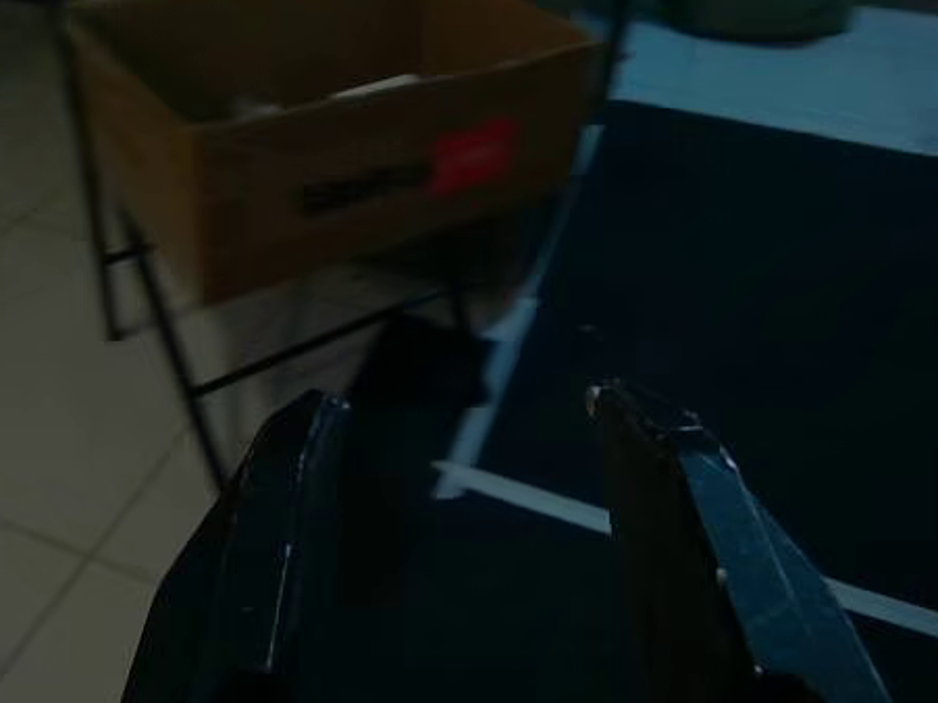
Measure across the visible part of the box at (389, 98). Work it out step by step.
Physical span ≈ 49.6 cm
Endpoints: (100, 161), (592, 55)
Span in the image = √((592 - 100)² + (161 - 55)²) = 503 px
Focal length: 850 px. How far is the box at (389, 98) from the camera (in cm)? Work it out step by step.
Distance from the camera = focal length × physical span / span in the image = 850 × 49.6 / 503 = 83.8 cm
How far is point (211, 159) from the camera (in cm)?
65.4
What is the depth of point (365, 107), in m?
0.709
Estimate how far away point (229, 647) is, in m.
0.066
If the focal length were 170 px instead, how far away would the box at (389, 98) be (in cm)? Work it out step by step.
Distance from the camera = focal length × physical span / span in the image = 170 × 49.6 / 503 = 16.8 cm
